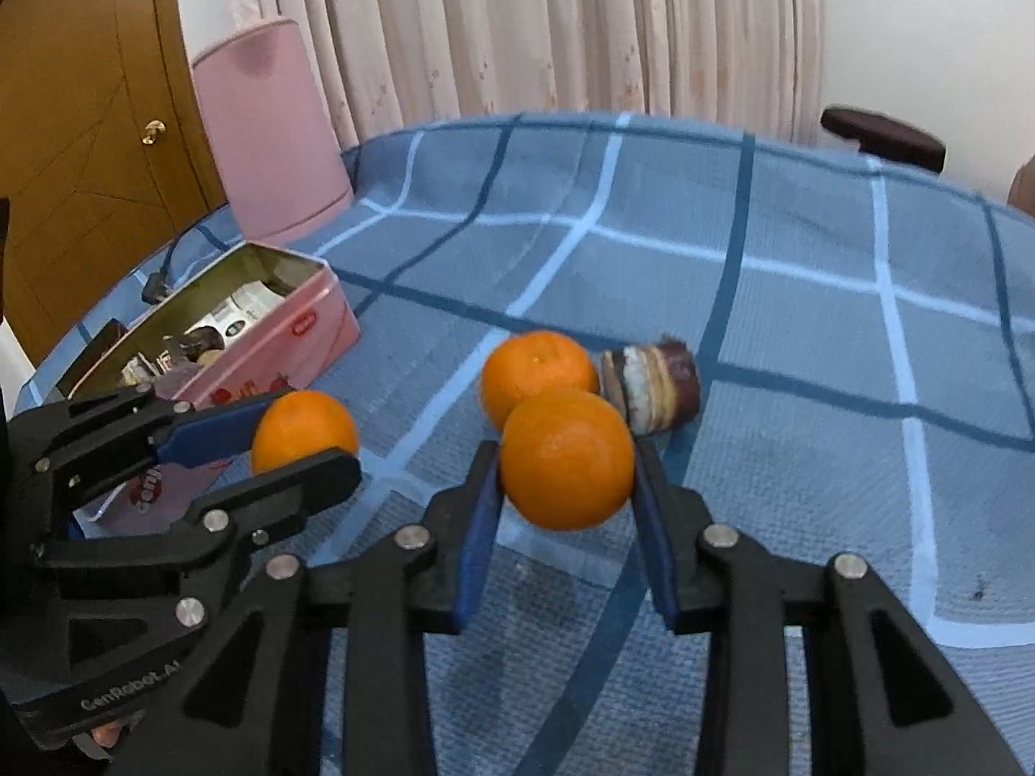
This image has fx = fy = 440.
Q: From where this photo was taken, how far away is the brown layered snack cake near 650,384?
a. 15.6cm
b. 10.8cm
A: a
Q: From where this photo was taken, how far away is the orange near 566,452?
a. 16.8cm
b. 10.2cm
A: b
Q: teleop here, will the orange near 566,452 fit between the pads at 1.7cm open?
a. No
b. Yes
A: a
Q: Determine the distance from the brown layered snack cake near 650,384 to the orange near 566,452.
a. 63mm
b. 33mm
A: a
